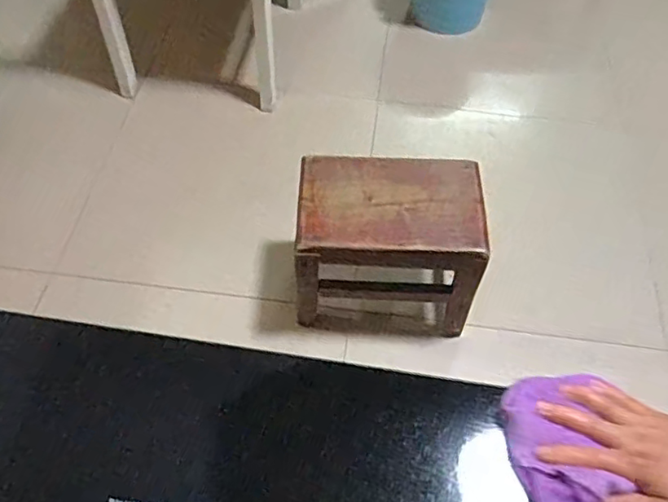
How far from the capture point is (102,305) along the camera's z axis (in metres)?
1.096

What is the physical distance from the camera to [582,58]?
187.9 centimetres

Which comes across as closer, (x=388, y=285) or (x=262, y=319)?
(x=388, y=285)

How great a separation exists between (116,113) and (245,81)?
328 mm

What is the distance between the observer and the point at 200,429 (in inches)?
22.15

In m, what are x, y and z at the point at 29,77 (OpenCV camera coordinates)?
(-0.714, -0.408, 1.371)

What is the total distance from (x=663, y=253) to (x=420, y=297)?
31.53 inches

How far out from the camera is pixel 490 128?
144.8cm

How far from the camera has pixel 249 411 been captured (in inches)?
22.39

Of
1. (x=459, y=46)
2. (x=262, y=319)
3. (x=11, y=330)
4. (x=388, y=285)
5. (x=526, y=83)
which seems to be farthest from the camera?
(x=459, y=46)

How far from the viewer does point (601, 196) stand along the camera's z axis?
146.9cm

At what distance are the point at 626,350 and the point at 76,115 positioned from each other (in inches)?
51.90

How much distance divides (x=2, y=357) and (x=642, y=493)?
62.5cm

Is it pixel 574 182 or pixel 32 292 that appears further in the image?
pixel 574 182

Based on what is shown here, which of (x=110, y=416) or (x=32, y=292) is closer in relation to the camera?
(x=110, y=416)

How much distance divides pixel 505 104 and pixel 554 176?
22.1cm

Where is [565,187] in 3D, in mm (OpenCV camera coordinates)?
(587, -162, 1480)

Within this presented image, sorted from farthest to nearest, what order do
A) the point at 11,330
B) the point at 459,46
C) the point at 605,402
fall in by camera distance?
1. the point at 459,46
2. the point at 11,330
3. the point at 605,402

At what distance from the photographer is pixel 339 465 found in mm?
543

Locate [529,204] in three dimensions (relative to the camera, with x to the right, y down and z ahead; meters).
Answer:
(0.505, -0.119, 1.506)

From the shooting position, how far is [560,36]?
181.3cm

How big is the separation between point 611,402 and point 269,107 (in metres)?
1.082

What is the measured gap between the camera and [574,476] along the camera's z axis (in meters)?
0.520
